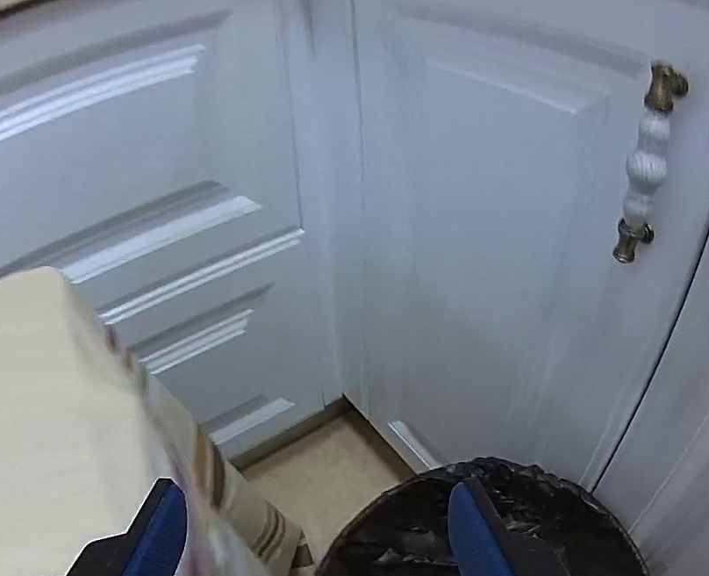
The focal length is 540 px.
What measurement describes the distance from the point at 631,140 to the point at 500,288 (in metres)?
0.18

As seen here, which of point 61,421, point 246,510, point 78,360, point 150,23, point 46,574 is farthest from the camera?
point 246,510

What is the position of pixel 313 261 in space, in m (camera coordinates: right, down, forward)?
(-0.049, -0.033, 0.652)

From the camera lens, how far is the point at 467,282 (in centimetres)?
47.0

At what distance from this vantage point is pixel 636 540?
0.38 metres

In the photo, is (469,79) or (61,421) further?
(469,79)

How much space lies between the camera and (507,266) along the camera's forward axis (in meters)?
0.42

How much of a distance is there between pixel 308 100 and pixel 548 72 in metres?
0.29

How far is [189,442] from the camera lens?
1.263ft

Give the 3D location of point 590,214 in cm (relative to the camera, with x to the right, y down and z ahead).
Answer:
(15.4, -5.1, 32.9)

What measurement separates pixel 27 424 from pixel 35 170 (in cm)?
29.8

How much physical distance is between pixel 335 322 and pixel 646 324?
18.19 inches

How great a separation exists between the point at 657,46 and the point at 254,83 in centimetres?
36.9

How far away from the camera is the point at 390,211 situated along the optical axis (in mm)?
530

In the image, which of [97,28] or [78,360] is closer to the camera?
[78,360]

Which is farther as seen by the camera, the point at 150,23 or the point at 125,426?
the point at 150,23

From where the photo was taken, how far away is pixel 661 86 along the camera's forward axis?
0.23 meters

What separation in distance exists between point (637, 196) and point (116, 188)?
42.2 centimetres

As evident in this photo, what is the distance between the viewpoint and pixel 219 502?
40.8 cm

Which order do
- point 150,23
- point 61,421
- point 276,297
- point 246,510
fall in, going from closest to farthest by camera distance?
point 61,421, point 150,23, point 246,510, point 276,297

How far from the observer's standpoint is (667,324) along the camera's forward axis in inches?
12.03

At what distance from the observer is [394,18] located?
0.41m

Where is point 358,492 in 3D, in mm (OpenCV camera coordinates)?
(8, 312, 792)
